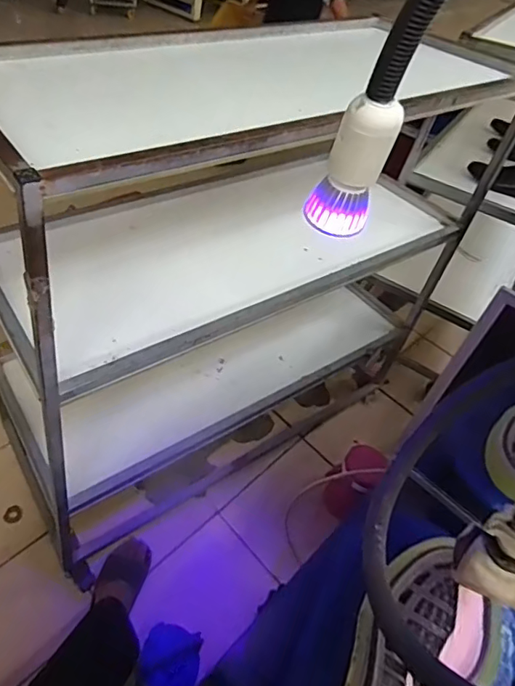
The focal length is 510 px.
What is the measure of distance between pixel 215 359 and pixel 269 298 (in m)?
0.432

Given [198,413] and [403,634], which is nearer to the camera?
[403,634]

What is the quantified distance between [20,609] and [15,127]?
1.158m

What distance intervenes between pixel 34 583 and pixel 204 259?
0.925 m

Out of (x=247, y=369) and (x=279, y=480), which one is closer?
(x=247, y=369)

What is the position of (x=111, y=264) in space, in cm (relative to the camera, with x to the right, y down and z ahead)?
(-31.6, -17.2, 104.6)

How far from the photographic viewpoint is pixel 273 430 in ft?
5.776

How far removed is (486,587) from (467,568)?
1.8 cm

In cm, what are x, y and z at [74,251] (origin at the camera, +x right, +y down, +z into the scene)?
(-40.3, -20.3, 105.0)

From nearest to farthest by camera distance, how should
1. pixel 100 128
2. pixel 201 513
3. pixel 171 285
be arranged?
pixel 100 128
pixel 171 285
pixel 201 513

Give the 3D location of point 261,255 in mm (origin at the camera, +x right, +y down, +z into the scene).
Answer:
(5, -216, 1218)

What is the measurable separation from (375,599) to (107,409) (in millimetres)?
975

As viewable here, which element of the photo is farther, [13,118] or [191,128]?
[191,128]

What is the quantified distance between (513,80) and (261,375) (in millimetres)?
936

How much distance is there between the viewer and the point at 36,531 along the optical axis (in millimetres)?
1387

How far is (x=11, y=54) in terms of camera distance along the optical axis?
80.3 centimetres

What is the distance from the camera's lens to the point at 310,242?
1283 millimetres

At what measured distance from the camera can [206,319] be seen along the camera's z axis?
40.30 inches

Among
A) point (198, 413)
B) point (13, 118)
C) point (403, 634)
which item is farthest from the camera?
point (198, 413)

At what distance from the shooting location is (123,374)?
882 mm

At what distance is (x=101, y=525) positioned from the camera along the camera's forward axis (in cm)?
143.4

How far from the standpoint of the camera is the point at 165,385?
1355 mm

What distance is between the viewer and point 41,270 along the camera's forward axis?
2.007 feet
